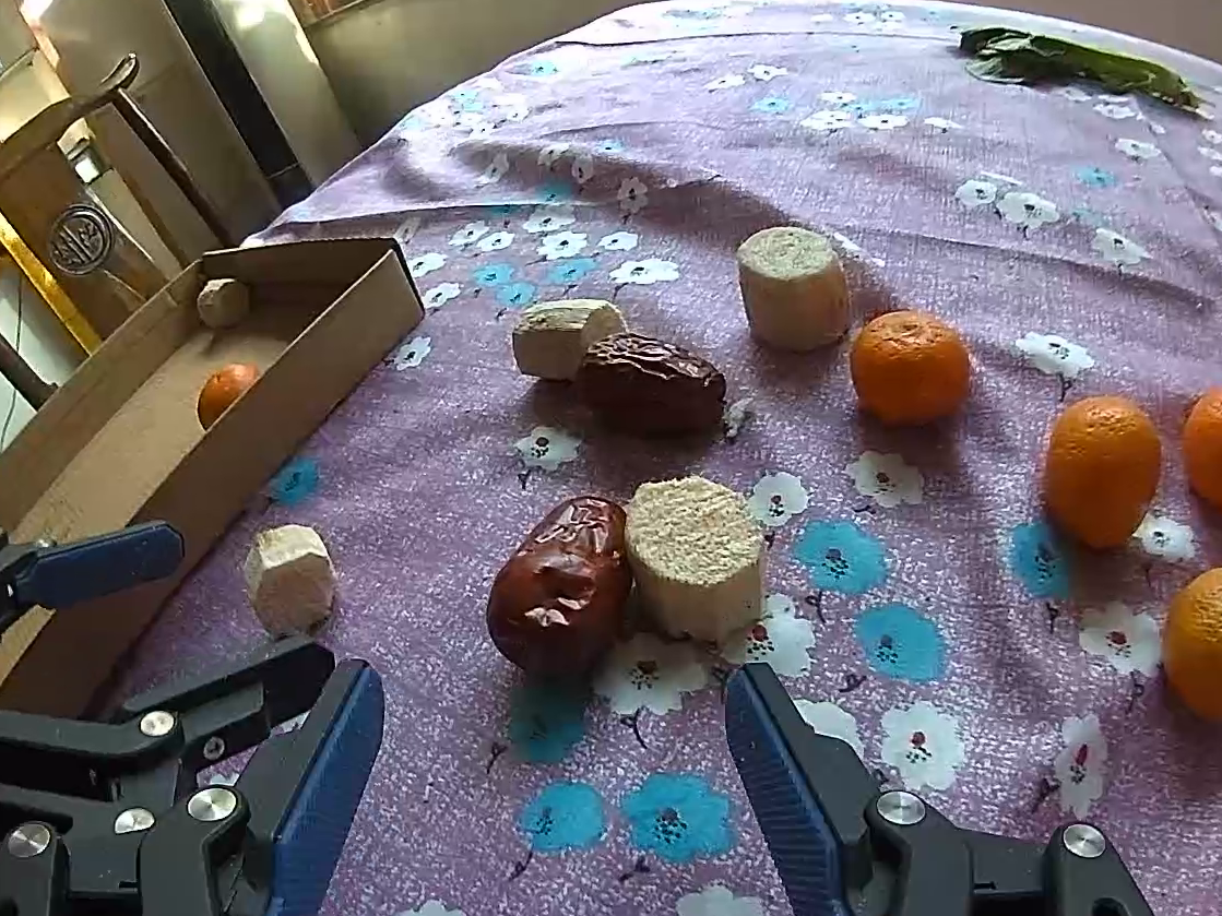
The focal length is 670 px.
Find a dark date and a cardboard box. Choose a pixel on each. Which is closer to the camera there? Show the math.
Dark date: at (558, 598), depth ≈ 14.6 cm
Cardboard box: at (115, 450), depth ≈ 31.7 cm
Compare the depths: 14.6 < 31.7
Closer to the camera: dark date
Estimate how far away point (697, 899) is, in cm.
11.7
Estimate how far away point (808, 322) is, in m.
0.192
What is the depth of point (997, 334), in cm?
17.7
